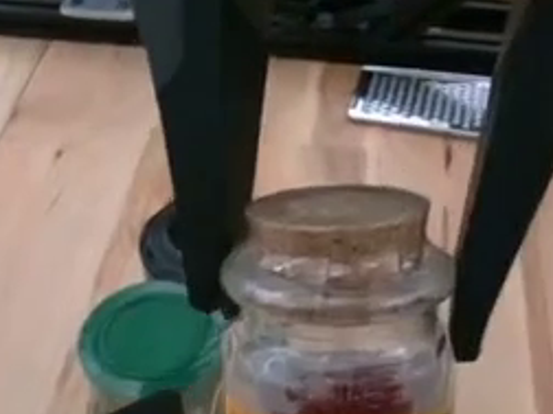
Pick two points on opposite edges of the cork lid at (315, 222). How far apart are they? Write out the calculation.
Real span ≈ 2.7 cm
Edge pixels: (246, 219), (424, 228)
Span in the image = √((424 − 246)² + (228 − 219)²) = 178 px
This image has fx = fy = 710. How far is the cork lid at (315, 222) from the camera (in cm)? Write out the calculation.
Distance from the camera = focal length × real span / span in the image = 710 × 2.7 / 178 = 10.8 cm
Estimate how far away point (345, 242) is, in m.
0.10
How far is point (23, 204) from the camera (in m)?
0.39
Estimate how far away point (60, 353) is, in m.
0.34
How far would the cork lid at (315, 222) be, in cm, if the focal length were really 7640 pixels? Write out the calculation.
Distance from the camera = focal length × real span / span in the image = 7640 × 2.7 / 178 = 115.9 cm
